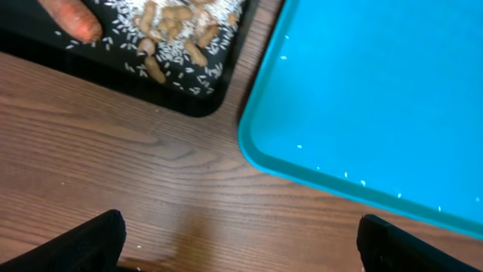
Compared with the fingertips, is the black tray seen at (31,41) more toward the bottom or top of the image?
top
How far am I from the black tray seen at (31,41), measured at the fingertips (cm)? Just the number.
27.1
